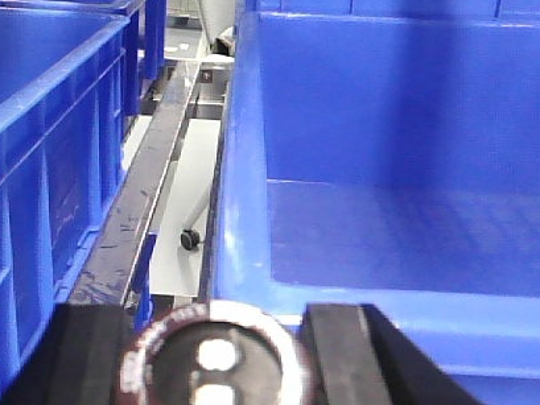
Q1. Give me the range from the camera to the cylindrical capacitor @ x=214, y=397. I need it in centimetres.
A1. 8.8 centimetres

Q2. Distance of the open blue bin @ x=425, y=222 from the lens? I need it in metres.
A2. 0.604 metres

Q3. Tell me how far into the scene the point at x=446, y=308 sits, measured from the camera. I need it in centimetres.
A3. 19.0 centimetres

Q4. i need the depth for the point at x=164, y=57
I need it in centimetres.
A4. 101.8 centimetres

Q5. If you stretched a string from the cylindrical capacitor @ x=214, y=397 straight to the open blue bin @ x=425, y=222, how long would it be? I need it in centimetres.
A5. 53.6 centimetres

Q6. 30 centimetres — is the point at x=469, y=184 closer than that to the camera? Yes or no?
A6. No

